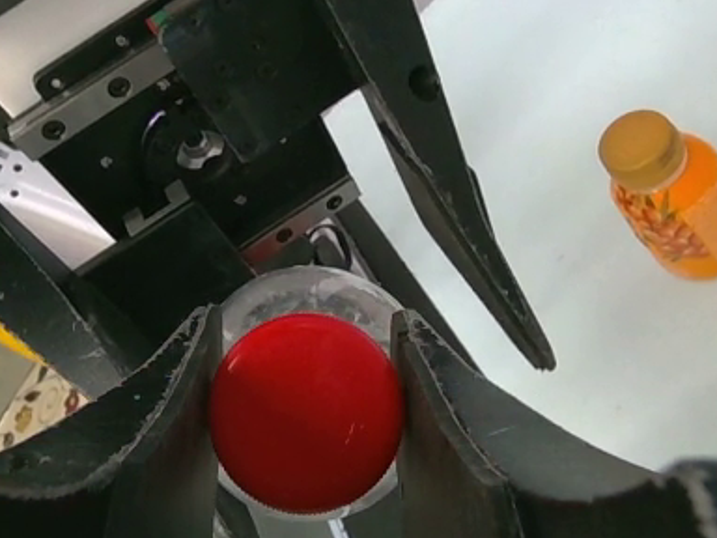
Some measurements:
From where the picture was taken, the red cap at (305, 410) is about 0.12 m away.
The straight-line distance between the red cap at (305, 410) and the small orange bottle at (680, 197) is 0.34 m.
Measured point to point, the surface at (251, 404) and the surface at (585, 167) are 0.48 m apart.
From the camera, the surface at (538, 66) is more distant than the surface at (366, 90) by 0.43 m.
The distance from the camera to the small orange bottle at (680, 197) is 0.40 m.
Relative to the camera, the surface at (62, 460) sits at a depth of 0.07 m.
